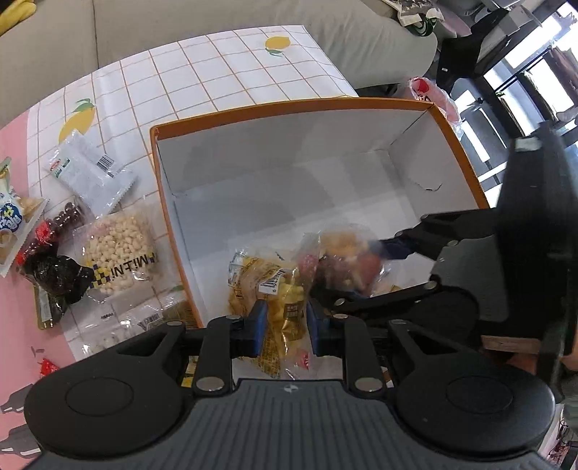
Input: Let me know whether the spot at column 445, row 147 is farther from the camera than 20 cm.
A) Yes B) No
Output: A
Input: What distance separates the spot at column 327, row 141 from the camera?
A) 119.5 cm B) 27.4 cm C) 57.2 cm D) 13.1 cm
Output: B
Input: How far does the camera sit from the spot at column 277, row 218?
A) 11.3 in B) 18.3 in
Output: A
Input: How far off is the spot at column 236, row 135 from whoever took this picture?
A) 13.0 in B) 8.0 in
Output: B
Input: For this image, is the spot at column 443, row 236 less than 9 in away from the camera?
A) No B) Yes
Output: B
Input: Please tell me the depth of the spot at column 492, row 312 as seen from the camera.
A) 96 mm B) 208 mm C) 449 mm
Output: A
